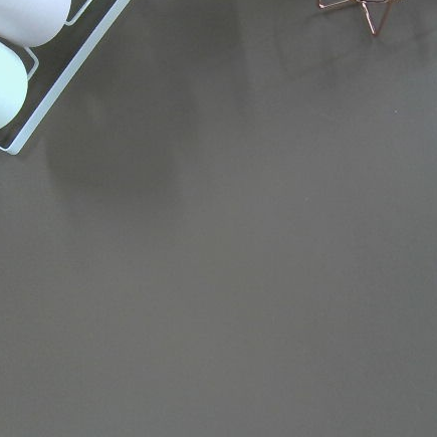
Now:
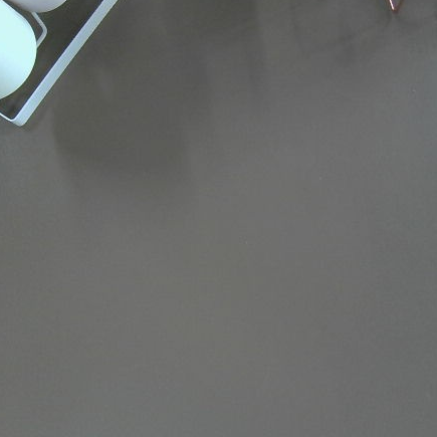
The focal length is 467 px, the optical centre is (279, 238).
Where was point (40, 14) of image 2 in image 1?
[32, 48]
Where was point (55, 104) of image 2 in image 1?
[48, 133]
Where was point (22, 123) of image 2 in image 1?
[16, 151]
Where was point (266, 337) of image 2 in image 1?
[257, 355]
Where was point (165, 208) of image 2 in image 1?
[156, 231]
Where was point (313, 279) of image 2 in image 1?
[302, 297]
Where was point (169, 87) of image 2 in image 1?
[158, 114]
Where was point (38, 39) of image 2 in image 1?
[29, 72]
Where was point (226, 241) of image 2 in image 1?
[216, 262]
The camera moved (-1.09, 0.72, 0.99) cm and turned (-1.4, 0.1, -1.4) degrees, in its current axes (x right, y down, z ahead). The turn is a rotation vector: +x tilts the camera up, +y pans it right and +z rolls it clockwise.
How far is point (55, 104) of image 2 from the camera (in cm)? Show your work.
Same point in image 1: (48, 133)
Lens distortion: small
Without the rotation = (48, 133) rotated by (1.4, -0.1, 1.4) degrees = (48, 115)
Shift in y = 115 - 104 = 11 px
Pixels from centre = 115 - 238 = -123 px
Depth = (focal length * move down - pixels from centre * move ahead) / shift = (467 * 0.72 - (-123) * 0.99) / 11 = (336.24 - (-121.77)) / 11 = 458.01 / 11 = 41.6 cm
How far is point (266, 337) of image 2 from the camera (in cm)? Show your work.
Same point in image 1: (257, 355)
Lens distortion: small
Without the rotation = (257, 355) rotated by (1.4, -0.1, 1.4) degrees = (254, 342)
Shift in x = 254 - 266 = -12 px
Pixels from centre = 254 - 279 = -25 px
Depth = (focal length * move right - pixels from centre * move ahead) / shift = (467 * (-1.09) - (-25) * 0.99) / (-12) = (-509.03 - (-24.75)) / (-12) = -484.28 / (-12) = 40.4 cm
